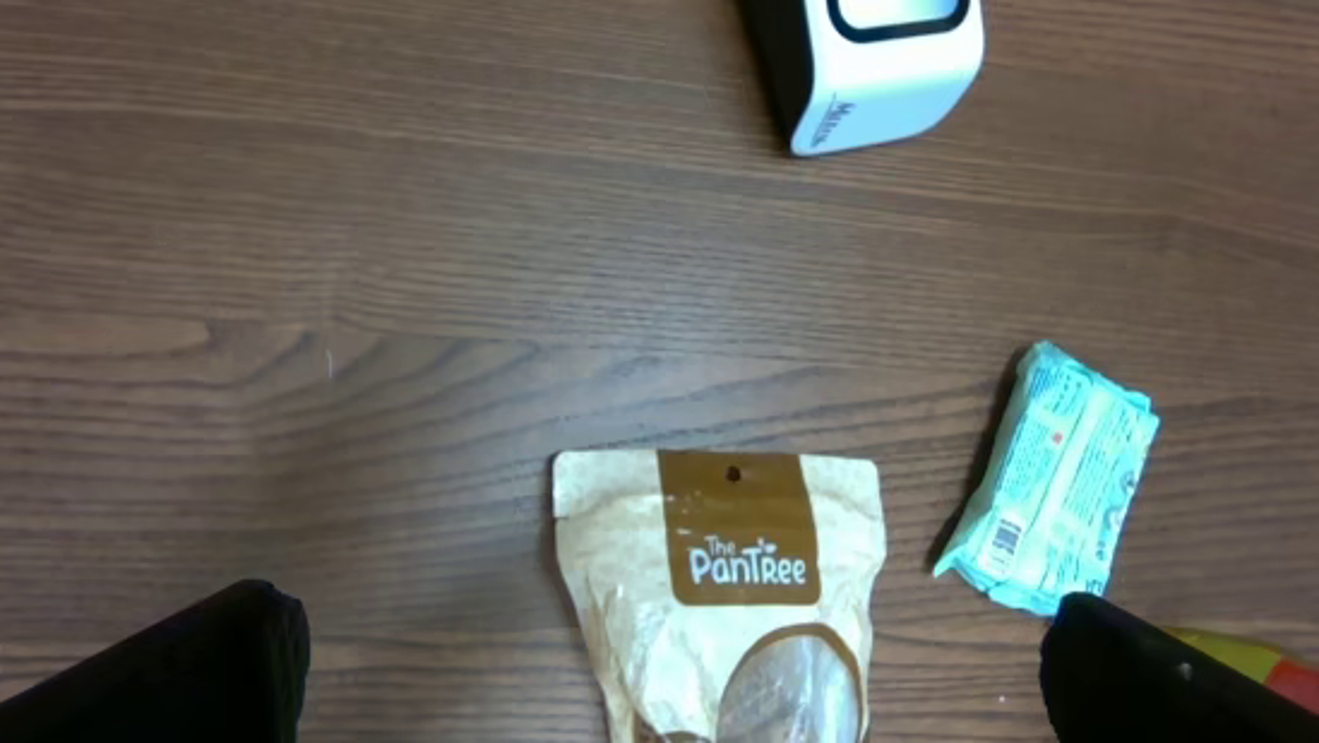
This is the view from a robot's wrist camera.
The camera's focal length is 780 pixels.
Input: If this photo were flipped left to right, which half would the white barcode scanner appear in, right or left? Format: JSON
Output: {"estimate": "left"}
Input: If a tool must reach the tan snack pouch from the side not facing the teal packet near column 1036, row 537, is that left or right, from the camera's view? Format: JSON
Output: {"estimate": "left"}
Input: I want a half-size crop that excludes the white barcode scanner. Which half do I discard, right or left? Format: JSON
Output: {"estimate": "right"}
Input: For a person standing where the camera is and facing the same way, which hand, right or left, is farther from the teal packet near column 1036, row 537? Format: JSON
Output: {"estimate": "left"}
